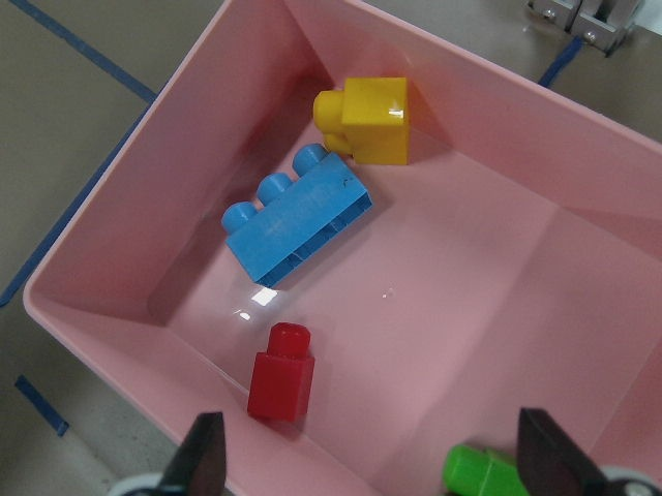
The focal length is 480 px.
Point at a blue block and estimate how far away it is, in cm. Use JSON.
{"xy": [304, 214], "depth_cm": 31.5}
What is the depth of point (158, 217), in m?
0.323
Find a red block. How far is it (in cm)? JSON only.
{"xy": [281, 381], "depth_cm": 30.1}
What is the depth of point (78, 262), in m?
0.286
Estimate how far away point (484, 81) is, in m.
0.247
